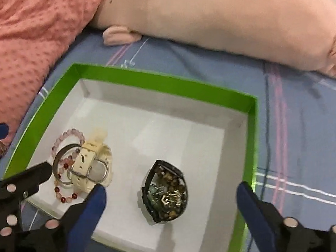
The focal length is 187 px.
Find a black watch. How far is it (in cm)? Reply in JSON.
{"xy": [167, 180], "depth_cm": 21.7}
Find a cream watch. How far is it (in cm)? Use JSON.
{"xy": [91, 159], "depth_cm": 19.1}
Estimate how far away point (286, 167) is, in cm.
24.8
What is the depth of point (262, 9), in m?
0.262
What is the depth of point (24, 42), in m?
0.267
